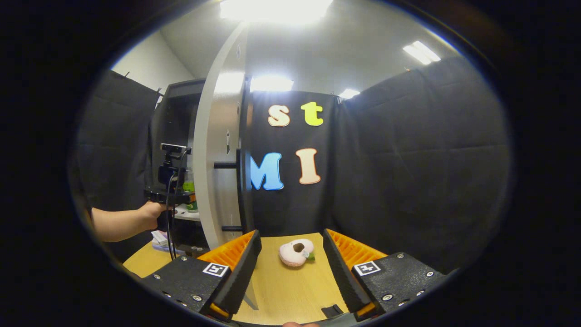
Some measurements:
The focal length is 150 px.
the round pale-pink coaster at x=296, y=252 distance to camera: 55.7 centimetres
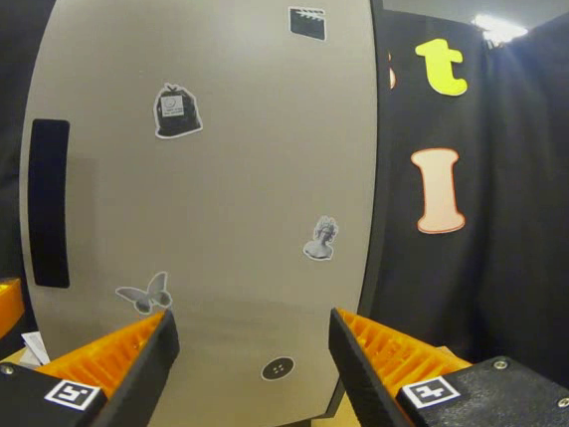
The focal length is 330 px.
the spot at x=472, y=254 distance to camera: 91.5 centimetres
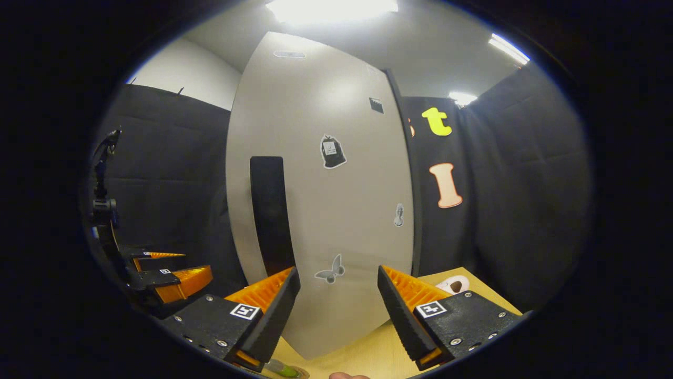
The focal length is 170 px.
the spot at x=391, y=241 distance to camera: 31.2 centimetres
